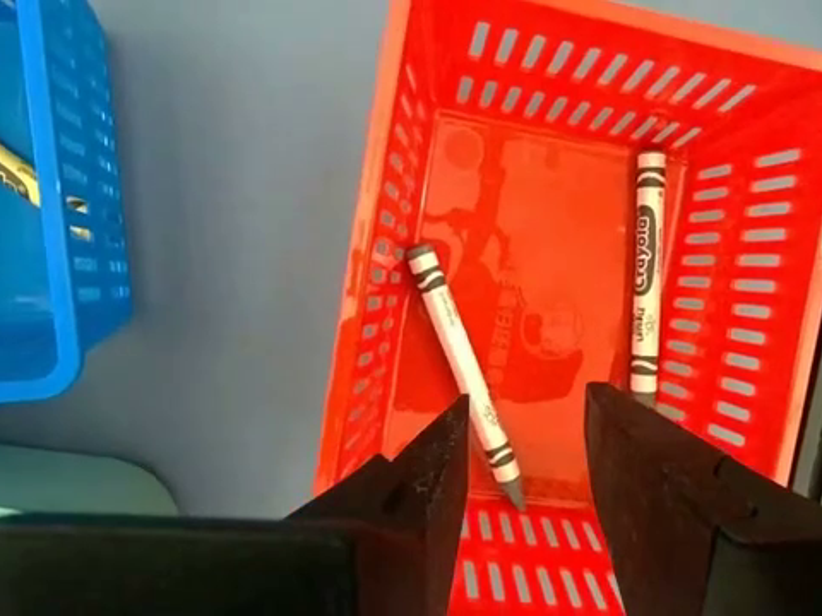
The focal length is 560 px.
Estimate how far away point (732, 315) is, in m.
0.16
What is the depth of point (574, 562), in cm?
16.2
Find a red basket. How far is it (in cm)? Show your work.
Pixel: (792, 257)
Edge pixels: (347, 277), (811, 353)
Span in pixels = √((811 - 347)² + (353 - 277)²) = 470 px
Physical span ≈ 11.4 cm
Depth = focal length × physical span / span in pixels = 560 × 11.4 / 470 = 13.6 cm
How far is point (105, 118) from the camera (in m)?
0.15
